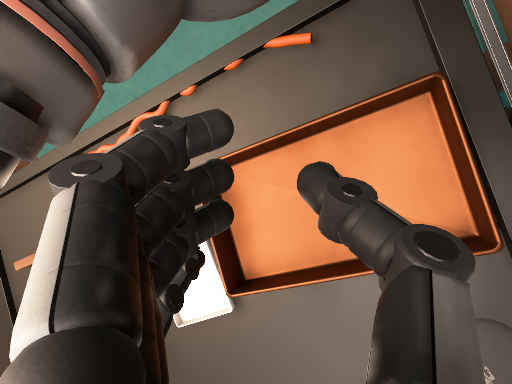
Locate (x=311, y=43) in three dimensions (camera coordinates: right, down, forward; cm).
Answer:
(10.2, -27.4, 54.1)

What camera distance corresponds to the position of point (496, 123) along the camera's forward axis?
0.423 meters

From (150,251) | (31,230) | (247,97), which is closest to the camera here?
(150,251)

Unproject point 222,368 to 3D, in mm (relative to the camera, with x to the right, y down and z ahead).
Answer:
(-76, 399, 663)

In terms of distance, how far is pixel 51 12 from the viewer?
0.331 ft

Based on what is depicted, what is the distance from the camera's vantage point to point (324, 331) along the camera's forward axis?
0.568m

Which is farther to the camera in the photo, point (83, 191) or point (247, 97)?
point (247, 97)

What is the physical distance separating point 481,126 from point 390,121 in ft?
0.408

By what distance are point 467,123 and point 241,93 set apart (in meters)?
0.397

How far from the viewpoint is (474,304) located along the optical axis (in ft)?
1.546

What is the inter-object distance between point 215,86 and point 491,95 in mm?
481

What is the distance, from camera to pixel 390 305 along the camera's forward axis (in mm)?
76

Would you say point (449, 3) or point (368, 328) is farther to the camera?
point (368, 328)

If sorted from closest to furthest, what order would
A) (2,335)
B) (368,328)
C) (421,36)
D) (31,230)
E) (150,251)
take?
(150,251)
(421,36)
(368,328)
(31,230)
(2,335)

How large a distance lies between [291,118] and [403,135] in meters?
0.200

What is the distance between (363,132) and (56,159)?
793 mm

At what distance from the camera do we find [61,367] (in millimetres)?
37

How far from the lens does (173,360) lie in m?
0.716

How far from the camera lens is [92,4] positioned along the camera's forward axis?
0.103 metres

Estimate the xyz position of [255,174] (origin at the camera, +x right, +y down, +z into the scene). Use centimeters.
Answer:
(-0.1, -3.6, 59.5)

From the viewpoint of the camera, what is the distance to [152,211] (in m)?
0.100

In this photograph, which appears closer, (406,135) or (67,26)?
(67,26)

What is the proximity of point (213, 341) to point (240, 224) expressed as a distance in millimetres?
285
